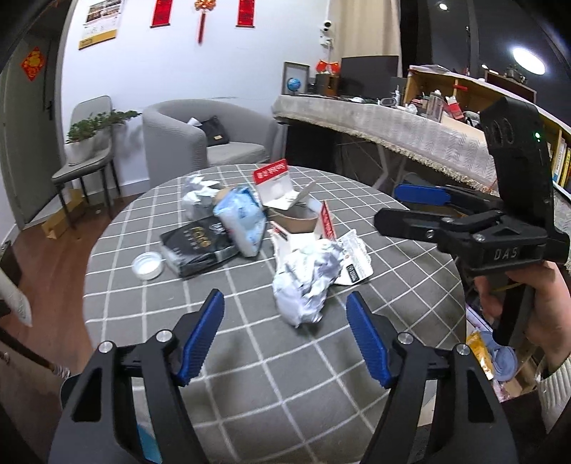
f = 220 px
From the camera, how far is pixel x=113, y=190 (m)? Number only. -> 1.270
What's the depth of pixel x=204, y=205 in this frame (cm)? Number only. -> 22.8
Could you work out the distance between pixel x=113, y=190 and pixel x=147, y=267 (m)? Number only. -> 1.637
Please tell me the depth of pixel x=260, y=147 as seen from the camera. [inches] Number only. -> 48.2
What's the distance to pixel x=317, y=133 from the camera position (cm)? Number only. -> 158.0
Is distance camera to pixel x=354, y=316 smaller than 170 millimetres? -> yes
